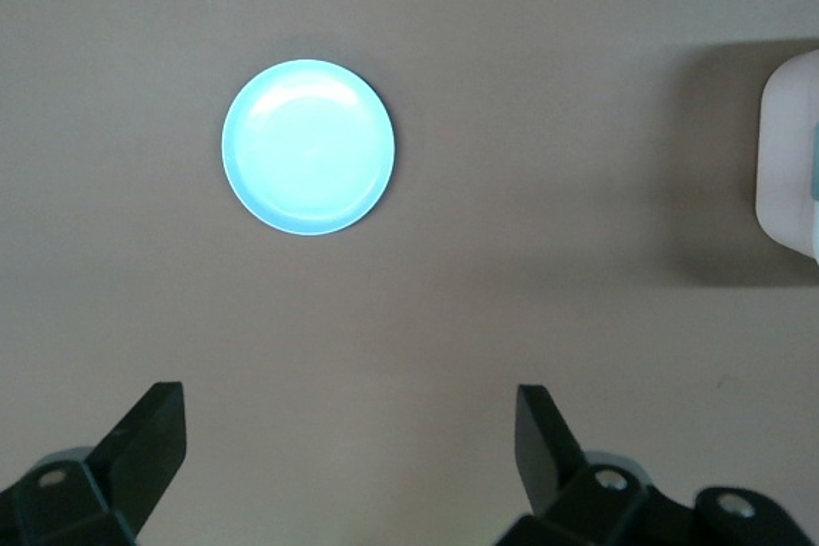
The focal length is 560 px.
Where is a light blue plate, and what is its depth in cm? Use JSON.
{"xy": [308, 132], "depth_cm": 60.6}
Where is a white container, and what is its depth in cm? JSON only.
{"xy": [805, 95], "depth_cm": 48.3}
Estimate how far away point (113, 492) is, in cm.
11.4
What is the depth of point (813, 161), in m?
0.45
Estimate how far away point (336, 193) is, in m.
0.61
